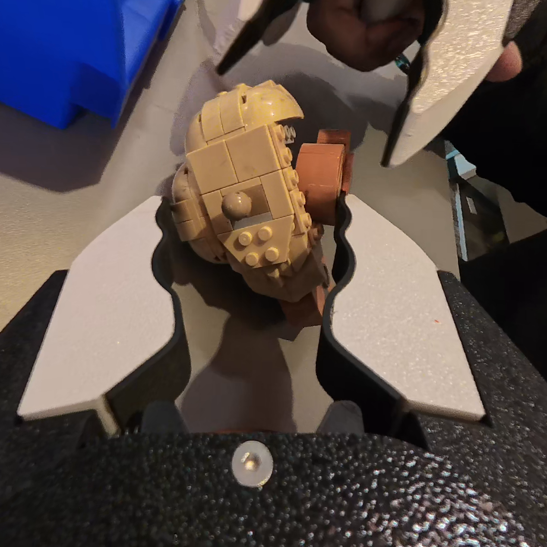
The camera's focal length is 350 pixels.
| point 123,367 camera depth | 7 cm |
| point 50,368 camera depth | 7 cm |
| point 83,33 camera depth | 9 cm |
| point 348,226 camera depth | 11 cm |
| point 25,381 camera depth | 6 cm |
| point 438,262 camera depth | 28 cm |
